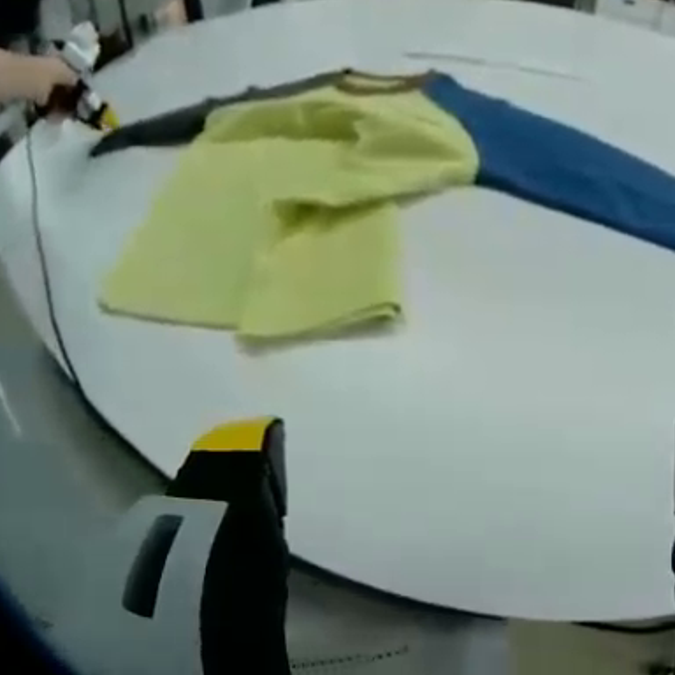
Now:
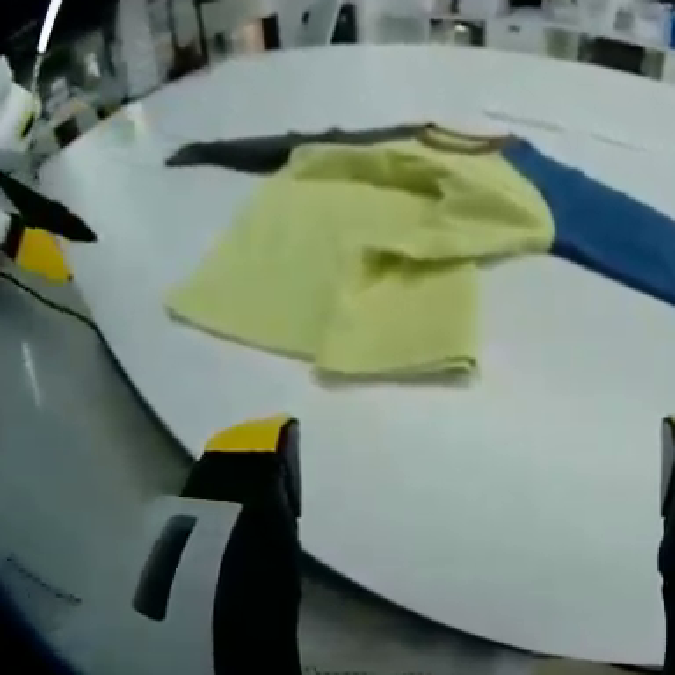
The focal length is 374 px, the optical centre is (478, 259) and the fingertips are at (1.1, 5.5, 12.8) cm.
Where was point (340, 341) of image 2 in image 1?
[258, 302]
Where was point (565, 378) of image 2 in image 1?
[499, 316]
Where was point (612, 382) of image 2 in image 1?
[551, 315]
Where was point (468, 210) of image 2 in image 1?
[385, 149]
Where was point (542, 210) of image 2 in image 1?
[464, 141]
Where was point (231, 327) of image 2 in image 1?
[157, 308]
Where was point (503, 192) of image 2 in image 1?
[422, 127]
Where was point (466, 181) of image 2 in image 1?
[383, 121]
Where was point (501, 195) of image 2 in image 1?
[420, 131]
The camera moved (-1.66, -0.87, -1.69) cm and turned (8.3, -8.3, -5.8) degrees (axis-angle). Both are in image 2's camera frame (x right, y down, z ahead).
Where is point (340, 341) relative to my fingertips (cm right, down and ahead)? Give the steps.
In image 1: (258, 302)
Lens distortion: too large to triangulate
Depth by eye ≈ 23.1 cm
Right of the camera ≈ -9.1 cm
Down from the camera ≈ 5.4 cm
Offset = (right, down, depth) − fingertips = (-9.1, 5.4, 23.1) − (1.1, 5.5, 12.8) = (-10.2, -0.1, 10.3) cm
Is that point where the fingertips would close? no
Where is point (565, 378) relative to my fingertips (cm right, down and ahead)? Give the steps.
In image 1: (499, 316)
Lens distortion: too large to triangulate
Depth by eye ≈ 22.1 cm
Right of the camera ≈ 5.4 cm
Down from the camera ≈ 7.5 cm
Offset = (right, down, depth) − fingertips = (5.4, 7.5, 22.1) − (1.1, 5.5, 12.8) = (4.3, 2.0, 9.3) cm
Is that point where the fingertips would close? no
